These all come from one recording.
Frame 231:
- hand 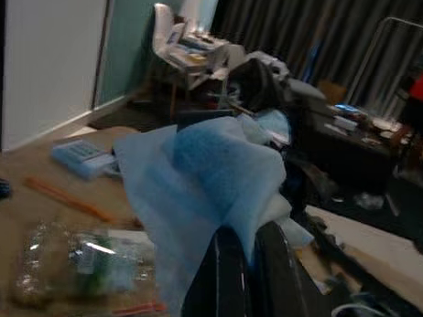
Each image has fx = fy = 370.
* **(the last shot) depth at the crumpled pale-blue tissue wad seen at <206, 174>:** 117 mm.
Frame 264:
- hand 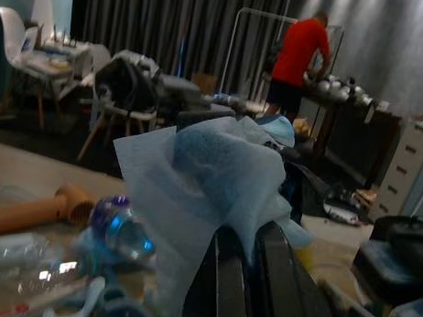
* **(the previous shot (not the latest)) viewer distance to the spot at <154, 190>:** 134 mm.
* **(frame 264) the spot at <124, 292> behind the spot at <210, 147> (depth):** 249 mm.
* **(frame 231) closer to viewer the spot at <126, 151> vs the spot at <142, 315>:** The spot at <126, 151>.
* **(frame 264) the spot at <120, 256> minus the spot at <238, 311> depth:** 320 mm.
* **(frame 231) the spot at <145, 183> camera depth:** 137 mm.
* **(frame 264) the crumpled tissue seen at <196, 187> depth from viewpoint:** 116 mm.
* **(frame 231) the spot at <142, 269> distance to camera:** 343 mm.
